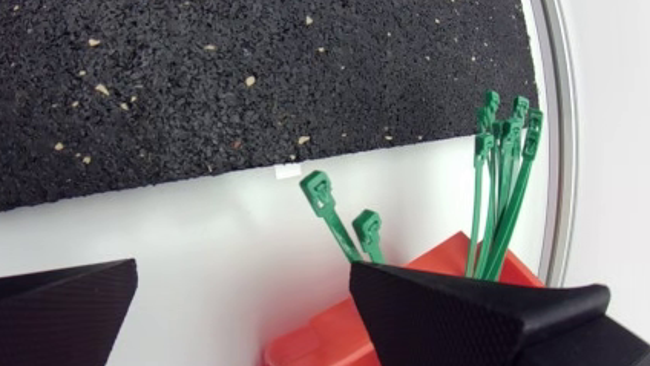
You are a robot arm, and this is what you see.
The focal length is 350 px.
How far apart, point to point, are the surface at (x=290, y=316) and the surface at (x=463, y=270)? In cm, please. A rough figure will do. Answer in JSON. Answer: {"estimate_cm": 10}
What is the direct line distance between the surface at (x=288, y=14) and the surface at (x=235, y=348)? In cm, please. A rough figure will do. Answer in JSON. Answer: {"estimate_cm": 18}
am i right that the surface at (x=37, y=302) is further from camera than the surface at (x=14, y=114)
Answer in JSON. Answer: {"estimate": false}
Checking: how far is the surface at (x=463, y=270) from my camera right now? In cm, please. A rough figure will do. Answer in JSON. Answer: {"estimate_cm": 16}
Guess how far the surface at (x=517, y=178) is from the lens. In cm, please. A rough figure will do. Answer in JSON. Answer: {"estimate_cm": 16}
